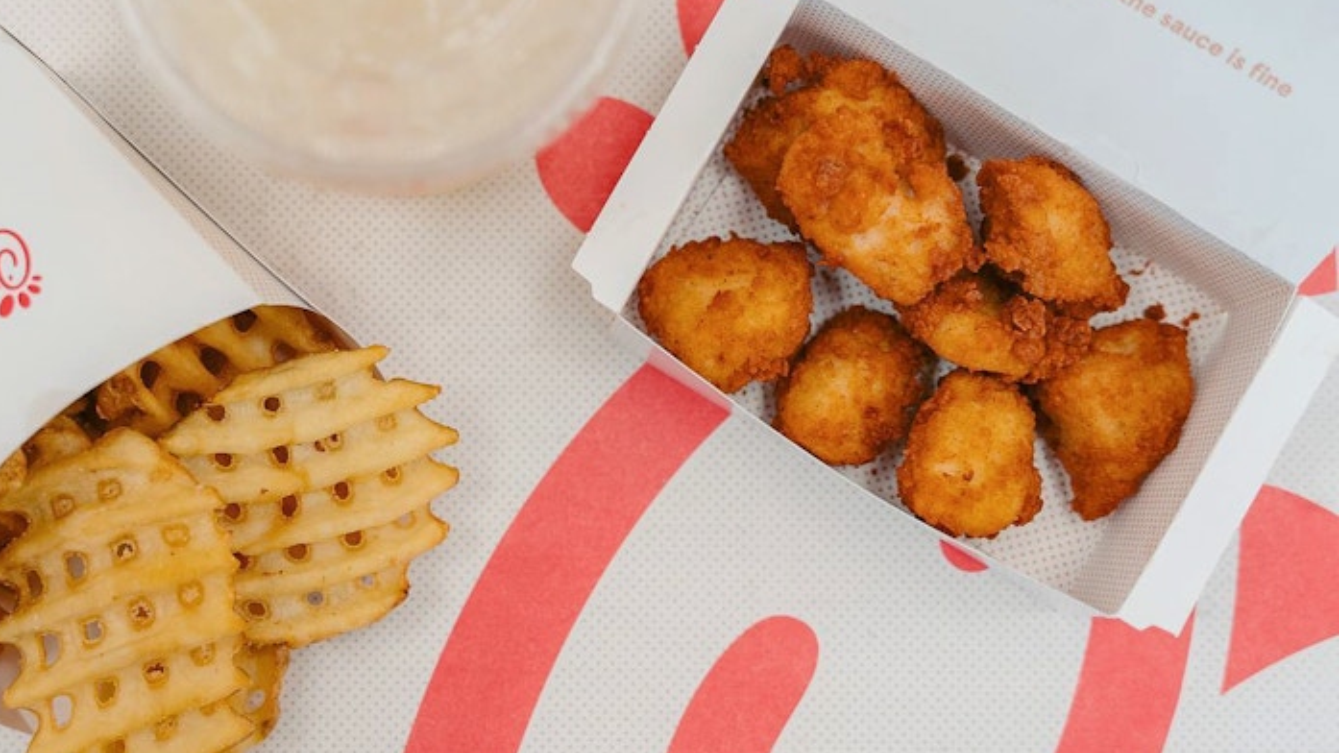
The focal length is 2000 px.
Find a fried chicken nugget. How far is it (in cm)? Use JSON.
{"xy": [876, 185], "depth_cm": 38.5}
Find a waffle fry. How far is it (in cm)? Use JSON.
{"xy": [127, 650], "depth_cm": 36.0}
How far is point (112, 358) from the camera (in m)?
0.367
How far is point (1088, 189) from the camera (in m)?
0.399
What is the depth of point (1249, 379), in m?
0.386
